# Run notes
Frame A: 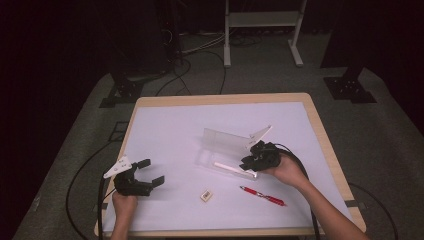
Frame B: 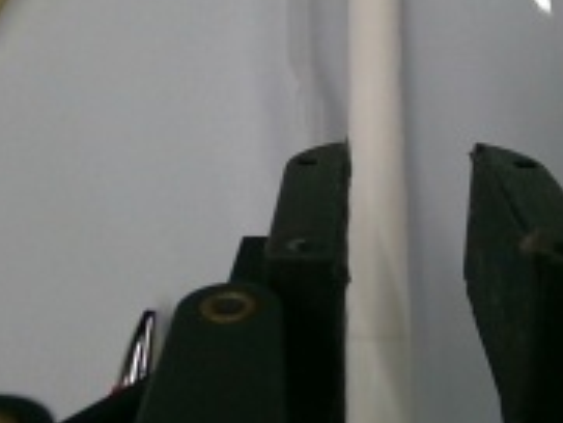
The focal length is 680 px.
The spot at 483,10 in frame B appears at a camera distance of 16.4 centimeters.
